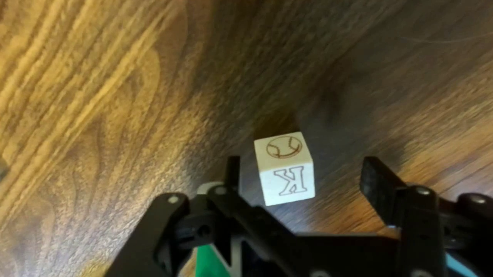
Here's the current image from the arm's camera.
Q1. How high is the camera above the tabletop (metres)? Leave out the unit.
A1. 0.147

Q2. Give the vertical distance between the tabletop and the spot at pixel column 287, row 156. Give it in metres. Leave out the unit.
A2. 0.023

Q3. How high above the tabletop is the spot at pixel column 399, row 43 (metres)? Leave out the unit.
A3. 0.000

